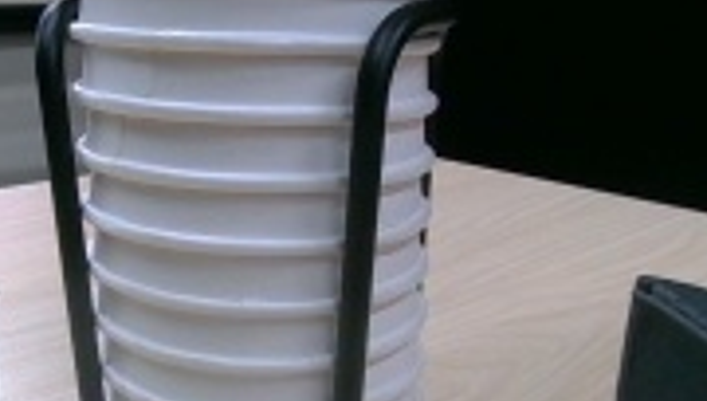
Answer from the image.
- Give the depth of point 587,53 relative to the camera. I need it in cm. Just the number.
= 95.2
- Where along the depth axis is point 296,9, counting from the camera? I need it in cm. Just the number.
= 17.0
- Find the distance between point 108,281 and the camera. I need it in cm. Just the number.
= 19.2
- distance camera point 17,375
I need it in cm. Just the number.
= 28.6
